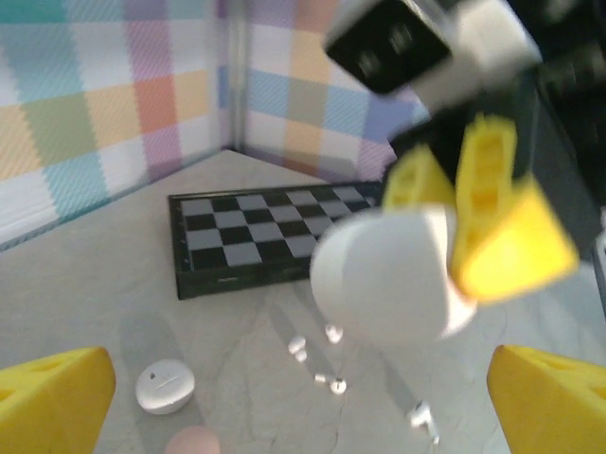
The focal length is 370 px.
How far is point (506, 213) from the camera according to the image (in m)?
0.11

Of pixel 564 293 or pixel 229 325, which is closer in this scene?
pixel 229 325

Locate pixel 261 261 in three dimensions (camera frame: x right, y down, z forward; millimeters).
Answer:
(-42, 39, 442)

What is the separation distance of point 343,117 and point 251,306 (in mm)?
466

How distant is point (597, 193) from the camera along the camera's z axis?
0.472ft

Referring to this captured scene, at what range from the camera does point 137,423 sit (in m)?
0.31

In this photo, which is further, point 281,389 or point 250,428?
point 281,389

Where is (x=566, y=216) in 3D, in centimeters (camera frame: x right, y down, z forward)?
(8.8, -0.4, 12.1)

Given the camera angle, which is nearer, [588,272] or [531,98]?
[531,98]

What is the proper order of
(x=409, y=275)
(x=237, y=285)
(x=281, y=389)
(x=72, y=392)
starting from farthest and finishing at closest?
1. (x=237, y=285)
2. (x=281, y=389)
3. (x=409, y=275)
4. (x=72, y=392)

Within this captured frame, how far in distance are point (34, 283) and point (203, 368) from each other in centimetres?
24.1

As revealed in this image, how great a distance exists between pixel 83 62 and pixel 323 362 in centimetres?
51.4

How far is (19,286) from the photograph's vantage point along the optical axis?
0.43m

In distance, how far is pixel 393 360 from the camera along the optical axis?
38.7 cm

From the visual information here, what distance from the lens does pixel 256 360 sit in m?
0.37

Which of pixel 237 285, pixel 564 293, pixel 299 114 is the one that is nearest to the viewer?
pixel 237 285

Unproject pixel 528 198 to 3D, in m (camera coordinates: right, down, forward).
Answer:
(0.067, -0.009, 0.106)

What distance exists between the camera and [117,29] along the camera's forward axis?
0.55 meters

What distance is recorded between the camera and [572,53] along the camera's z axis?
0.14 m

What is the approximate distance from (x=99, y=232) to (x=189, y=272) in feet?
0.67

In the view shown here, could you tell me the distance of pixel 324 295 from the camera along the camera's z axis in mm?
112

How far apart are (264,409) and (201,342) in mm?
99

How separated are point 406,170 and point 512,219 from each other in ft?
0.20
